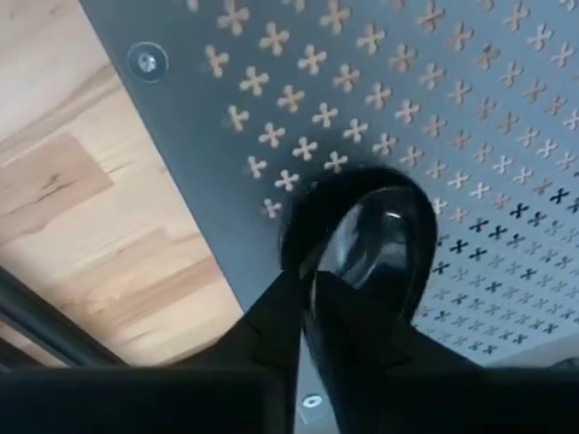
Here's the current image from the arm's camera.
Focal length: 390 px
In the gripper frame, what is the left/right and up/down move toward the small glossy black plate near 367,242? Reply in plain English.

20 mm to the right and 4 mm up in the gripper's frame.

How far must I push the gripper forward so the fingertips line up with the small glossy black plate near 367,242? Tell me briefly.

The small glossy black plate near 367,242: 21 mm.

